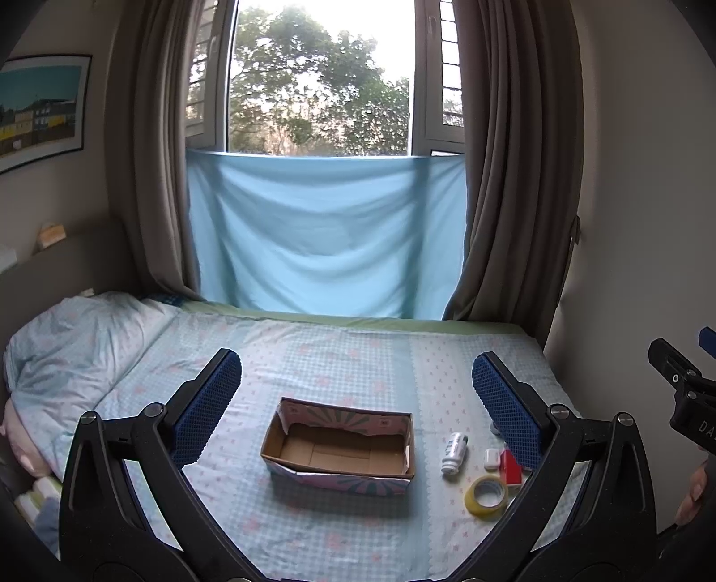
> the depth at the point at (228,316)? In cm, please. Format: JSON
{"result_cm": 104.0}
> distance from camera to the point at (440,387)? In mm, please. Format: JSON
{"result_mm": 754}
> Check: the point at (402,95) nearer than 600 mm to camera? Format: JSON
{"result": false}
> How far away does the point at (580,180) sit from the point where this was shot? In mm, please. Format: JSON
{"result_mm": 756}
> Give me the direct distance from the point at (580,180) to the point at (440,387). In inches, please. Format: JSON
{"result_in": 36.6}
